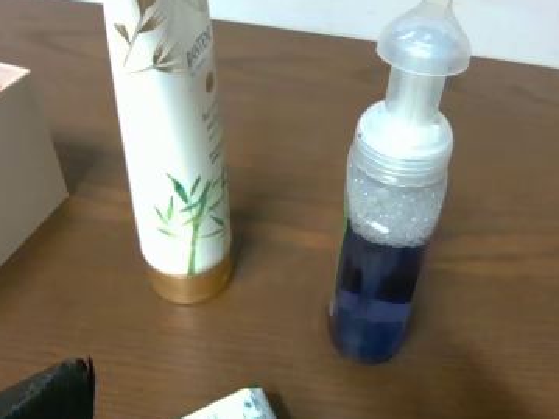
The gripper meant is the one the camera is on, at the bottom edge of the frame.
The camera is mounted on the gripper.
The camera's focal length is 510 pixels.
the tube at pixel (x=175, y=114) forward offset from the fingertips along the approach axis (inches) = 5.3
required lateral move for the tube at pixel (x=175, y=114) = left
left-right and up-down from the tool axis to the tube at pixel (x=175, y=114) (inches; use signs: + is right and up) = -2.7, 1.0
